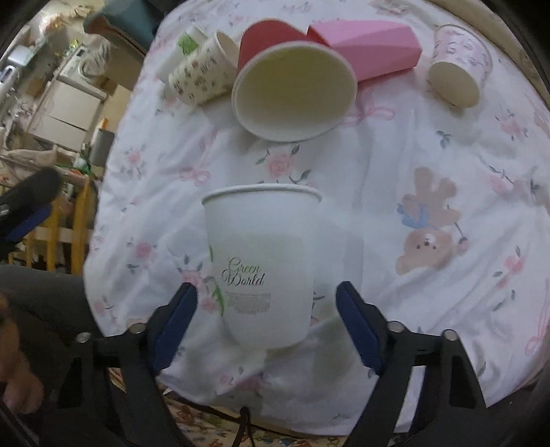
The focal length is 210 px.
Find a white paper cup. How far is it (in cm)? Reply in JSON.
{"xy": [260, 228], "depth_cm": 9.3}
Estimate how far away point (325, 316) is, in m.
0.128
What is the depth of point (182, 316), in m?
0.089
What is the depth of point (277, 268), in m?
0.096
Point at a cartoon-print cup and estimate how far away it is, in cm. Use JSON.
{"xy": [207, 73], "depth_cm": 15.0}
